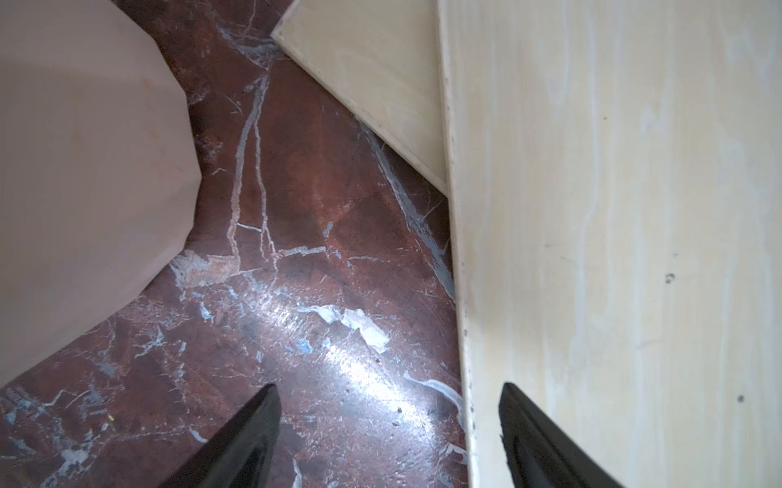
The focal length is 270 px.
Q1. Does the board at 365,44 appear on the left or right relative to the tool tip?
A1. left

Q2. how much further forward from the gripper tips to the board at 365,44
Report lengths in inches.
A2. 3.9

